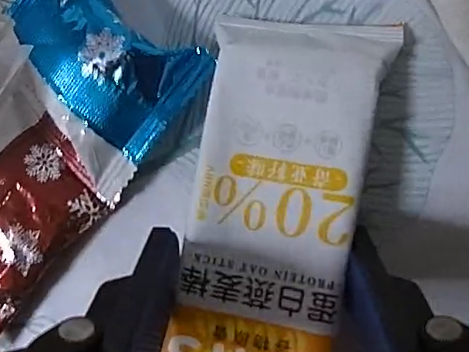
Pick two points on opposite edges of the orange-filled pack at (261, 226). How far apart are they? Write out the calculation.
True span ≈ 4.0 cm
Edge pixels: (191, 213), (349, 243)
Apparent span = √((349 − 191)² + (243 − 213)²) = 161 px
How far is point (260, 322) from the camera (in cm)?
10.5
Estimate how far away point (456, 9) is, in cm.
11.3
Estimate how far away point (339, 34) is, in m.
0.13
